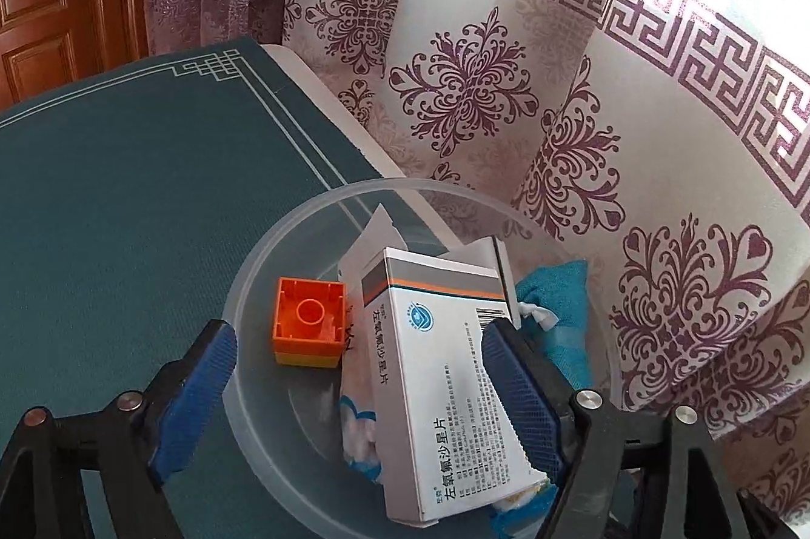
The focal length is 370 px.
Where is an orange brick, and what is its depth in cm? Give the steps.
Location: (308, 330)
Edge pixels: (273, 320), (344, 326)
Size in the image = sqrt((344 - 273)**2 + (326 - 320)**2) = 71 px
True size ~ 3.2 cm
Depth = focal length * true size / size in the image = 370 * 3.2 / 71 = 16.7 cm
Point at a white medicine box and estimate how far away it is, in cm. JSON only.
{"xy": [437, 378], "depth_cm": 11.9}
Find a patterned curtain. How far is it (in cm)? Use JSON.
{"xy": [541, 99], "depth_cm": 27.6}
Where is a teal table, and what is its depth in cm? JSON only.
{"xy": [86, 220], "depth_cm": 21.5}
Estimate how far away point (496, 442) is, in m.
0.108
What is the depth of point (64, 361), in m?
0.152
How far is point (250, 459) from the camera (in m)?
0.124
